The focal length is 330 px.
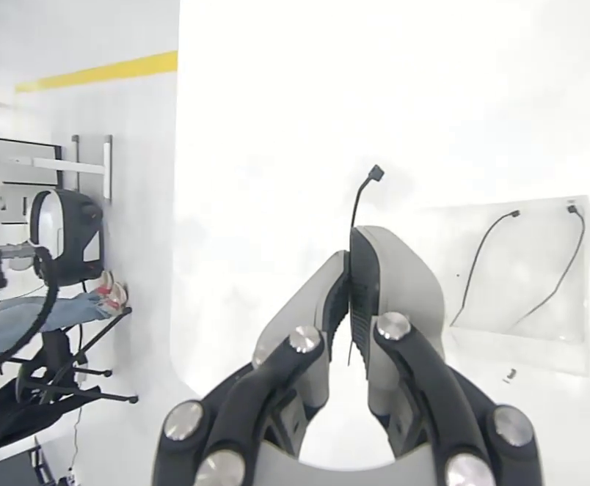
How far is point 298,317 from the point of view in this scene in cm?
9.4

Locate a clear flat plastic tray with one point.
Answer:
(518,274)

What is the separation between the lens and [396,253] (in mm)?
92

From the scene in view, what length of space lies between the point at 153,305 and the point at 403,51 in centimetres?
221.8

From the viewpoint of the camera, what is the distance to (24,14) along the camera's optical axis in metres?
3.625

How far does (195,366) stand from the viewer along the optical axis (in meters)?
0.495

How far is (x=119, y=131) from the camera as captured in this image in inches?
92.66

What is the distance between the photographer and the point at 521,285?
19.3 centimetres

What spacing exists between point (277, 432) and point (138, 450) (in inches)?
114.29

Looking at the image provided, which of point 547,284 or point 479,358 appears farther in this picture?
point 479,358

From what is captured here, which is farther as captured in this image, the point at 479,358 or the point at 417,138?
the point at 417,138

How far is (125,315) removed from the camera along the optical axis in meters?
2.464

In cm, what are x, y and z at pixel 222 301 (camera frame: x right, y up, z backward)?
(-8.9, -7.7, -44.3)

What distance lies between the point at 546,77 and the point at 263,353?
22.9cm

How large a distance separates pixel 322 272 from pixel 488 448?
0.219ft

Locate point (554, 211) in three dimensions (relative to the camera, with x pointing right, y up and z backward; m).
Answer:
(0.161, 0.020, -0.179)

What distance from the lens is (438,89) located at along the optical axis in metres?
0.228

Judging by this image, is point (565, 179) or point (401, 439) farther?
point (565, 179)

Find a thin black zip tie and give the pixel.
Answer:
(376, 173)
